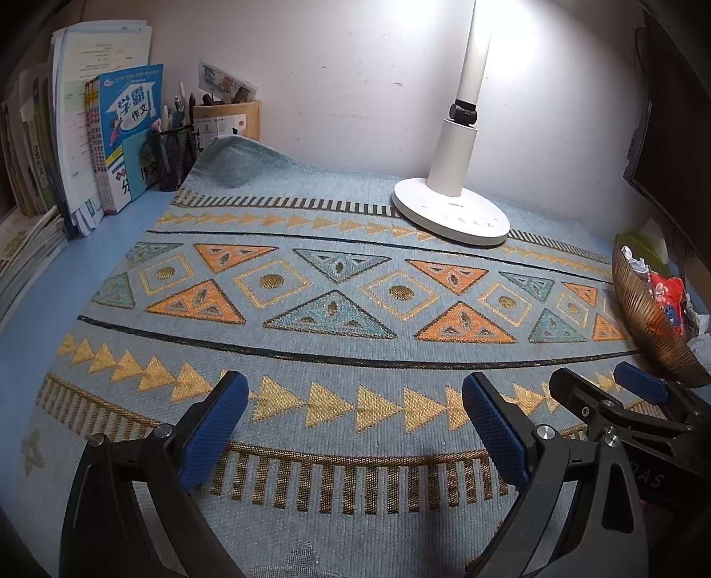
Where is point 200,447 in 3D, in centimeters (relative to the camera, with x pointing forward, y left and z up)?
(6.7, 4.8, -4.8)

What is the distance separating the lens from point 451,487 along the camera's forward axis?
0.105 metres

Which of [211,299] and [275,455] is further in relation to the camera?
[211,299]

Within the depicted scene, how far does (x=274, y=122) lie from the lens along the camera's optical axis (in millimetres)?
320

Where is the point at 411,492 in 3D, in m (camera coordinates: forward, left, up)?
(0.104, -0.028, -0.093)

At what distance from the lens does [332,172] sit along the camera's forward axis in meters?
0.368

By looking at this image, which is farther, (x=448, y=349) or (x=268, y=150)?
(x=268, y=150)

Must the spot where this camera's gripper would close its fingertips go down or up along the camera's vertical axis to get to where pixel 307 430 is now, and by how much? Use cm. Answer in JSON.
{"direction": "down", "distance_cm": 3.2}

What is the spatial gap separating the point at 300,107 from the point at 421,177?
0.681ft

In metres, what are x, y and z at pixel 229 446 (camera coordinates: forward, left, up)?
(0.110, 0.061, -0.074)

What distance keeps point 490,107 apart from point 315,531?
1.590 ft

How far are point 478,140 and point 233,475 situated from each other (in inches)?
18.26

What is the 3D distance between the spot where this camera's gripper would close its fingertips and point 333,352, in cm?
3.2

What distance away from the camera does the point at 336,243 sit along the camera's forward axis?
0.242 m

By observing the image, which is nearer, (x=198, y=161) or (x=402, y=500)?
(x=402, y=500)

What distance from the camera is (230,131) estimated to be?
26.4 centimetres

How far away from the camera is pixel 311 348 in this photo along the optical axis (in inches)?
6.30

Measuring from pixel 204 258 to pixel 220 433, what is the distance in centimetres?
17.0

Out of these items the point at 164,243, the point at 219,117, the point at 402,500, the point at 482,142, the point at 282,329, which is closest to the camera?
the point at 402,500

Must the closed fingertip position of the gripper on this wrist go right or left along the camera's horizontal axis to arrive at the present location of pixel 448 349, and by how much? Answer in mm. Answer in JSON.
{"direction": "right", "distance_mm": 63}

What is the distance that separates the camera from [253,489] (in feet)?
0.319

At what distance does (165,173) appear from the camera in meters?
0.303

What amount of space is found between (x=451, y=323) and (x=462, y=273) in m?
0.066

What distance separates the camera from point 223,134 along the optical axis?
0.262 metres

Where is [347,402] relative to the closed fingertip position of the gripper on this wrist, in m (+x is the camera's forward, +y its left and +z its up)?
(0.007, 0.002, -0.021)

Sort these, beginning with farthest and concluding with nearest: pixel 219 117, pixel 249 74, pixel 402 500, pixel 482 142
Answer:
pixel 482 142 > pixel 249 74 > pixel 219 117 > pixel 402 500

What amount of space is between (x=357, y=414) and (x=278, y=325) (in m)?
0.075
